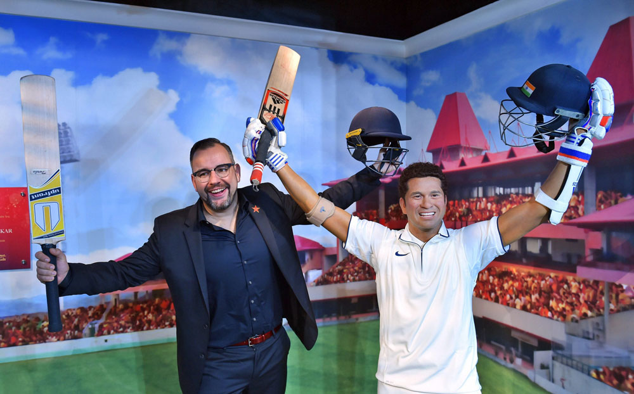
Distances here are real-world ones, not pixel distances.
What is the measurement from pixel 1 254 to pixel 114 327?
80cm

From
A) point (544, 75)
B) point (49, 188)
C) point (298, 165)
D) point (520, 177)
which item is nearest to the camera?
point (544, 75)

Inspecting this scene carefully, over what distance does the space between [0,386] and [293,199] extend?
2.12 metres

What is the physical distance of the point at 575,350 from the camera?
2484mm

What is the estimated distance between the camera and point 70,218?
2.87m

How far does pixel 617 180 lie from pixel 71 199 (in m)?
3.10

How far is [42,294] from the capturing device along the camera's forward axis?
2779 millimetres

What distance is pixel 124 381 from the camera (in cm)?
300

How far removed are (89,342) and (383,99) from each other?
9.04 ft

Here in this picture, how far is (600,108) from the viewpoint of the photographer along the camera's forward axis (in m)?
1.79

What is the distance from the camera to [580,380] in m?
2.46

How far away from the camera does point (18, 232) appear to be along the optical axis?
8.99 feet

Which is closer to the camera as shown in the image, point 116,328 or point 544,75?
point 544,75

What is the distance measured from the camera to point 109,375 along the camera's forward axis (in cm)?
297

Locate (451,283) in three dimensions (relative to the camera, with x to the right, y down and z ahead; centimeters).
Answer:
(60, 39, 205)

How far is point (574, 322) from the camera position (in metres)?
2.49

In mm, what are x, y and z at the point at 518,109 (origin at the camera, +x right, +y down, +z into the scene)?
(1237, -536, 2803)

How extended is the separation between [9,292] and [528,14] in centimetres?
352

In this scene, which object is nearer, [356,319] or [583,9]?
[583,9]

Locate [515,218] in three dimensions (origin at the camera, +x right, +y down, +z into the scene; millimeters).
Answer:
(869, 96, 1993)

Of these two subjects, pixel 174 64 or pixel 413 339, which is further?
pixel 174 64

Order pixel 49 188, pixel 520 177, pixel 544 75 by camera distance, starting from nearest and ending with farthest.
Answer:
pixel 544 75
pixel 49 188
pixel 520 177

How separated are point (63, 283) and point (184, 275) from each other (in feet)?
1.81
